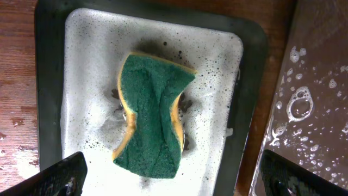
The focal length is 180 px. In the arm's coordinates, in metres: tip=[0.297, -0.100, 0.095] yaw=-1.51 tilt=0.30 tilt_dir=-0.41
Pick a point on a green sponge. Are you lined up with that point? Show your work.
Green sponge: at (154, 117)
Spot straight below the gripper: (163, 120)
Gap right in the picture ≈ -0.009 m
Gap up in the picture ≈ 0.004 m
Picture right, in the arm's axes = (cos(yaw), sin(yaw)) = (cos(-1.51), sin(-1.51)) = (0.061, -0.998)
Picture up, in the arm's axes = (-sin(yaw), cos(yaw)) = (0.998, 0.061)
Move = gap right * picture right + gap up * picture up = -0.009 * (0.061, -0.998) + 0.004 * (0.998, 0.061) = (0.003, 0.009) m
Goal = tip + move = (0.297, -0.100) + (0.003, 0.009) = (0.300, -0.091) m
Length of the move = sqrt(0.003^2 + 0.009^2) = 0.009 m
Lined up (within 0.02 m)? 0.009 < 0.02, so yes
